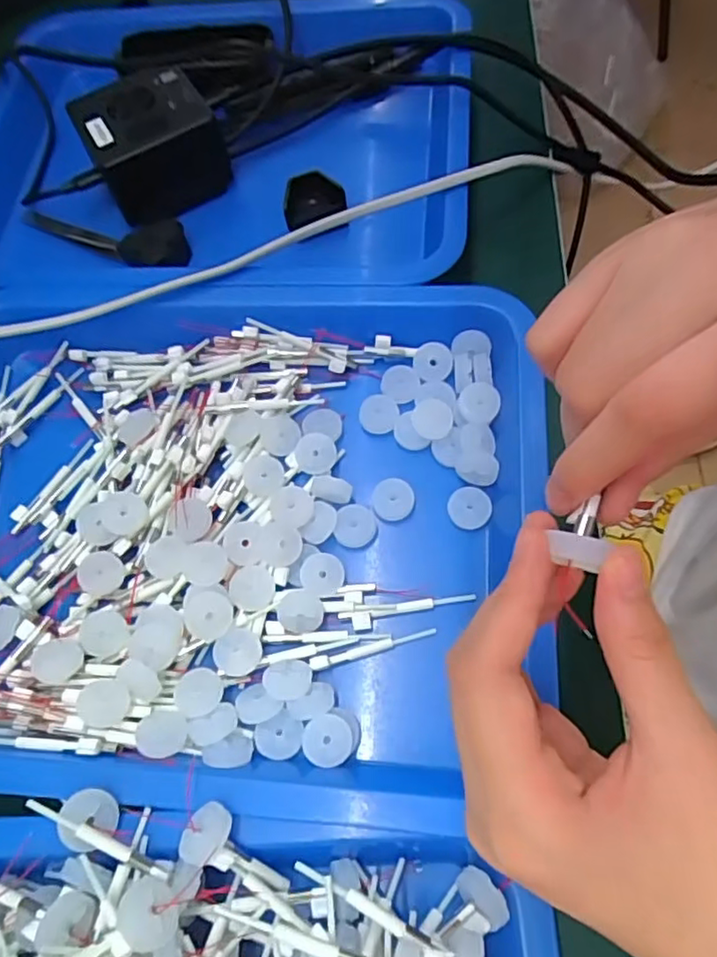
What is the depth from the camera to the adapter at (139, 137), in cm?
39.5
